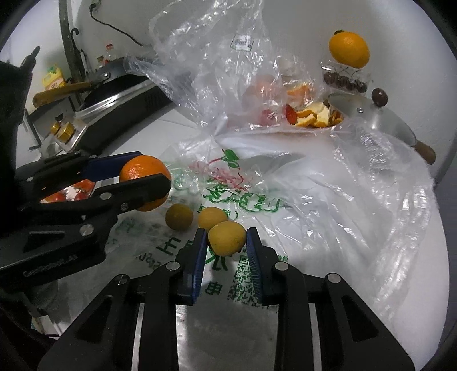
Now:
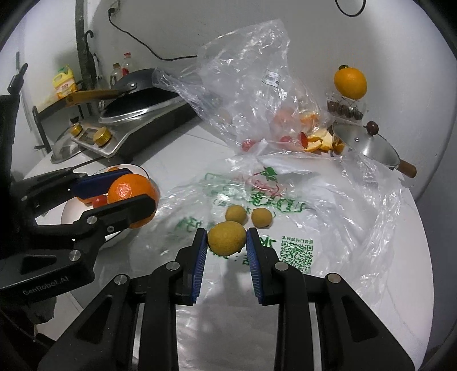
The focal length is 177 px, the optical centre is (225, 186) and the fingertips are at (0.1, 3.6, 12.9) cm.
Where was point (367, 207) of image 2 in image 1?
[377, 209]
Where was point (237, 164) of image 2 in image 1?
[189, 147]
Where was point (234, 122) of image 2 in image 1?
[199, 99]
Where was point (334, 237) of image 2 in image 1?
[324, 253]
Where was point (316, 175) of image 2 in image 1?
[298, 158]
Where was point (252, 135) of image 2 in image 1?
[221, 112]
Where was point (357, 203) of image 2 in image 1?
[361, 203]
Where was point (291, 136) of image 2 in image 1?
[272, 110]
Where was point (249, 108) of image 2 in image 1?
[214, 80]
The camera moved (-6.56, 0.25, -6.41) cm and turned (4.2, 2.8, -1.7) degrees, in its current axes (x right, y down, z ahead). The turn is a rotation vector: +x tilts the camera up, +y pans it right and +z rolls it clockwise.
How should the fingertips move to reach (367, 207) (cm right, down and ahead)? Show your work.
In image 1: (377, 209)
Lens distortion: large, but it mostly cancels out here
Without the rotation = (377, 209) rotated by (-4.2, -2.8, 1.7) degrees = (363, 225)
Disparity in y = 225 - 207 = 18 px
Pixels from centre = 225 - 186 = 39 px
Depth = (focal length * move down - pixels from centre * move ahead) / disparity = (177 * 0.25 - 39 * (-6.41)) / 18 = (44.25 - (-249.99)) / 18 = 294.24 / 18 = 16.3 cm
Right of the camera: about 17.3 cm
Down from the camera: about 2.6 cm
Offset = (right, down, depth) - fingertips = (17.3, 2.6, 16.3) - (0.1, 3.6, 12.9) = (17.2, -1.0, 3.4) cm
Would closing now pinch that exact spot? no
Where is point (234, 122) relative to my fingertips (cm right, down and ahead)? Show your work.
In image 1: (199, 99)
Lens distortion: small
Without the rotation = (199, 99) rotated by (-4.2, -2.8, 1.7) degrees = (193, 113)
Disparity in x = 193 - 234 = -41 px
Pixels from centre = 193 - 225 = -32 px
Depth = (focal length * move right - pixels from centre * move ahead) / disparity = (177 * (-6.56) - (-32) * (-6.41)) / (-41) = (-1161.12 - 205.12) / (-41) = -1366.24 / (-41) = 33.3 cm
Right of the camera: about 1.6 cm
Down from the camera: about -12.6 cm
Offset = (right, down, depth) - fingertips = (1.6, -12.6, 33.3) - (0.1, 3.6, 12.9) = (1.5, -16.2, 20.4) cm
Would closing now pinch that exact spot? no
